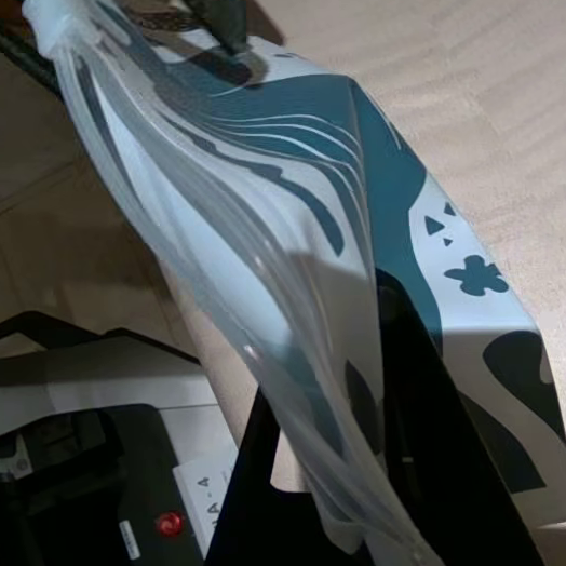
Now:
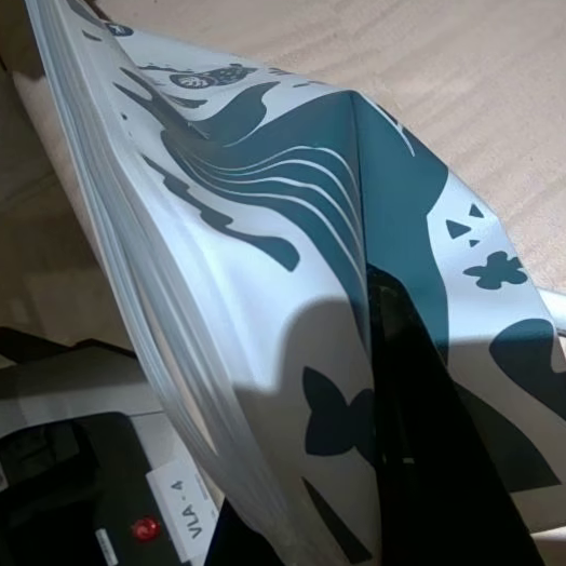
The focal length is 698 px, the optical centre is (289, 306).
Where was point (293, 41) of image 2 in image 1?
[384, 54]
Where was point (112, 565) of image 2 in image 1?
[134, 557]
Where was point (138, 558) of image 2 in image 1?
[160, 552]
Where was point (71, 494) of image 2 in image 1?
[96, 483]
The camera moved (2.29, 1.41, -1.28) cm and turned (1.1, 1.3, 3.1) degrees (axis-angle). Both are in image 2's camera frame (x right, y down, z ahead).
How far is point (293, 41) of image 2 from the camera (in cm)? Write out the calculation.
In image 1: (384, 54)
Lens distortion: small
Without the rotation = (384, 54) rotated by (-1.1, -1.3, -3.1) degrees = (354, 65)
Shift in x = 354 - 293 = 61 px
Pixels from centre = 354 - 289 = 65 px
Depth = (focal length * move right - pixels from centre * move ahead) / shift = (698 * 2.29 - 65 * (-1.28)) / 61 = (1598.42 - (-83.2)) / 61 = 1681.62 / 61 = 27.6 cm
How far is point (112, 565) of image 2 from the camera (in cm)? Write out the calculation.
In image 1: (134, 557)
Lens distortion: small
Without the rotation = (134, 557) rotated by (-1.1, -1.3, -3.1) degrees = (130, 582)
Shift in x = 130 - 112 = 18 px
Pixels from centre = 130 - 289 = -159 px
Depth = (focal length * move right - pixels from centre * move ahead) / shift = (698 * 2.29 - (-159) * (-1.28)) / 18 = (1598.42 - 203.52) / 18 = 1394.9 / 18 = 77.5 cm
